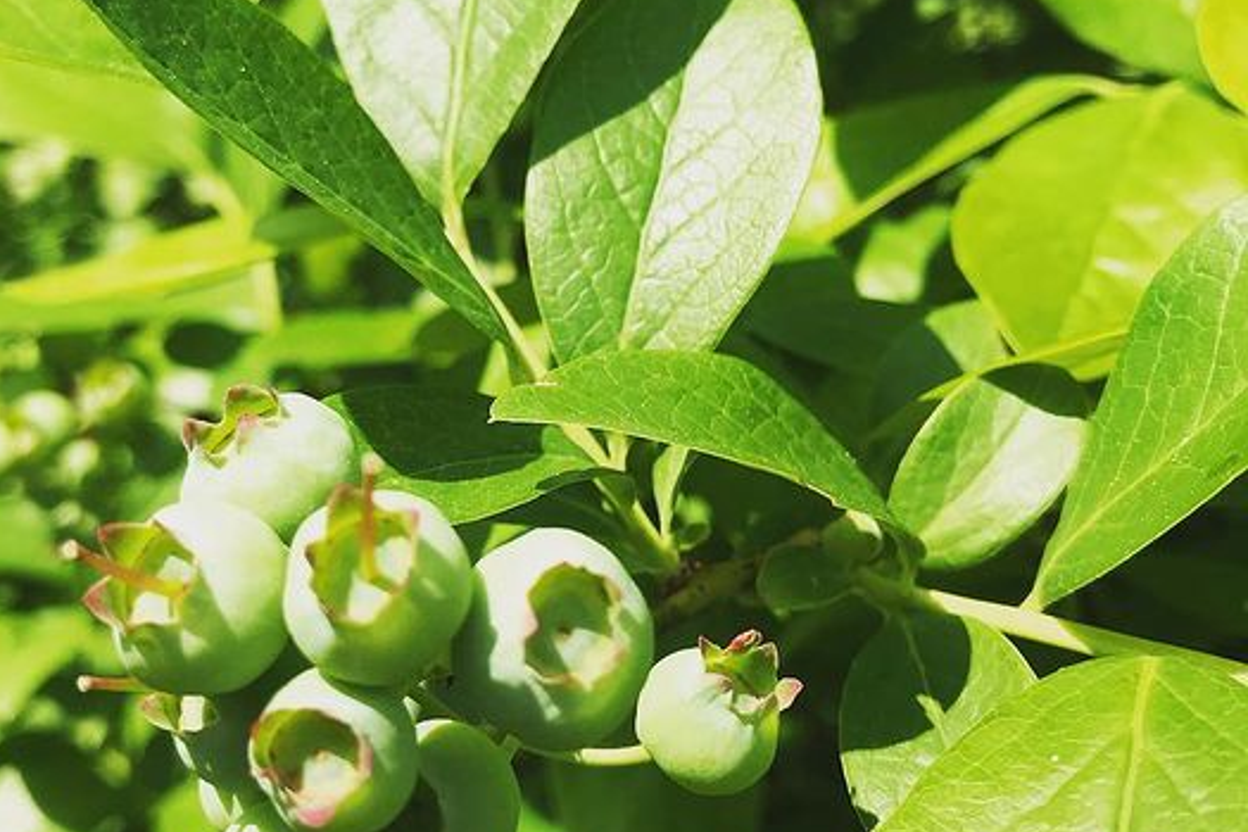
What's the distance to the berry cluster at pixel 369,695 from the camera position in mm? ~128 mm
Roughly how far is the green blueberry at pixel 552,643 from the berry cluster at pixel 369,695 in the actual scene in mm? ~10 mm
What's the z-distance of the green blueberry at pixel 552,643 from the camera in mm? ~131 mm
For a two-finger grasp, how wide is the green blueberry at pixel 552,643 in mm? ~11 mm
